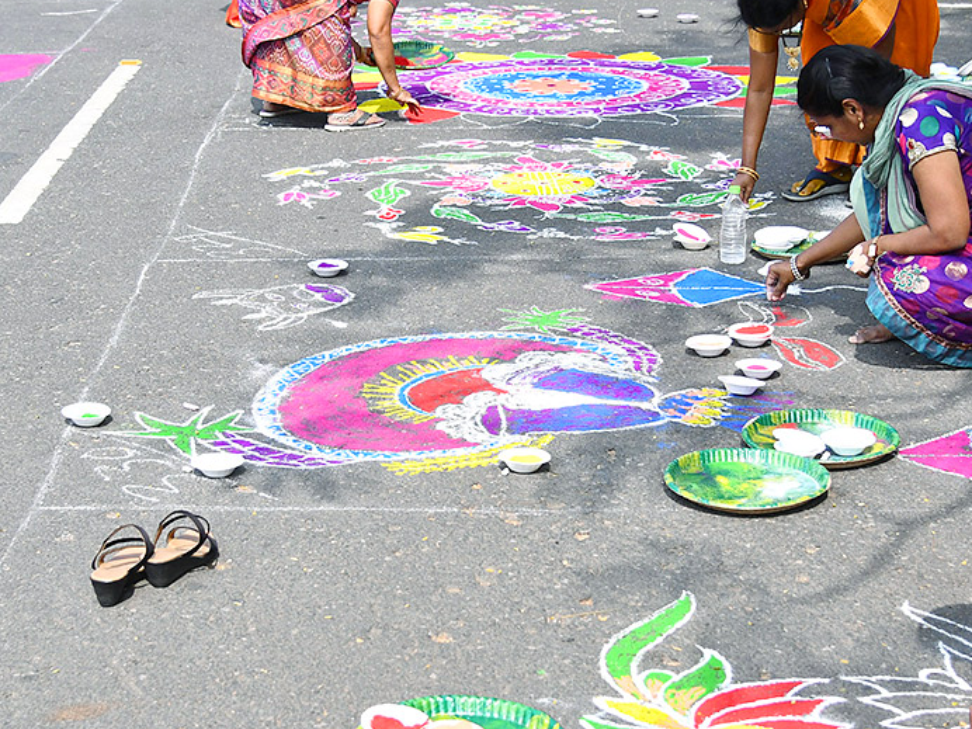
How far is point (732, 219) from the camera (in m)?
4.71
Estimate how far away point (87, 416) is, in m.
3.53
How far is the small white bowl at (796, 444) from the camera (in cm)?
340.2
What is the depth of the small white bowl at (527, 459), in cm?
333.0
